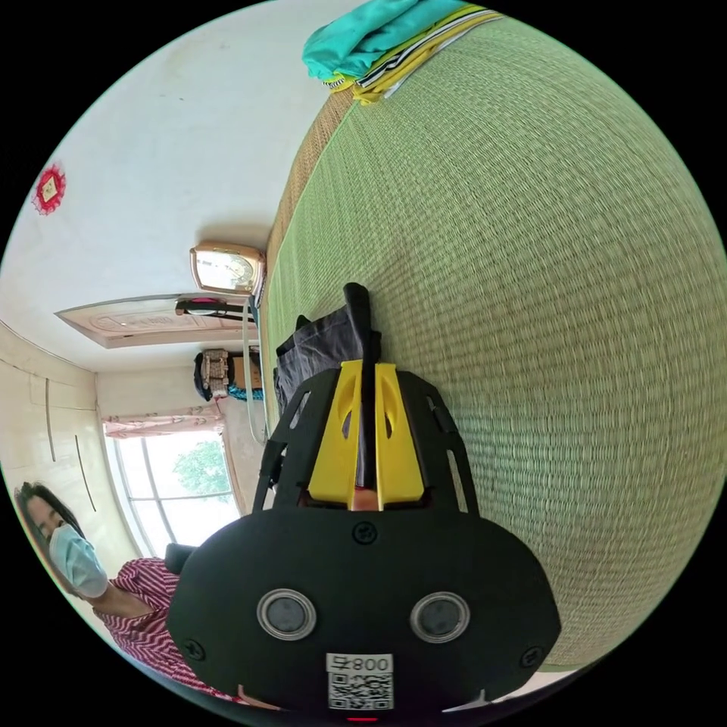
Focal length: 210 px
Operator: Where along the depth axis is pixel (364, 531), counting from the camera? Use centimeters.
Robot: approx. 4.7 centimeters
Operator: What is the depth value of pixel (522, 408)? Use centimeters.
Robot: approx. 7.9 centimeters
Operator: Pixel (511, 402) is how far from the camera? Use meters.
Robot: approx. 0.084 meters
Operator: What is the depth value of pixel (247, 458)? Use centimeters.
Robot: approx. 246.6 centimeters
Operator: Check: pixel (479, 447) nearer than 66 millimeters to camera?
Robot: no
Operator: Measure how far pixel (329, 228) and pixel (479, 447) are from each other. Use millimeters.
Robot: approx. 296 millimeters
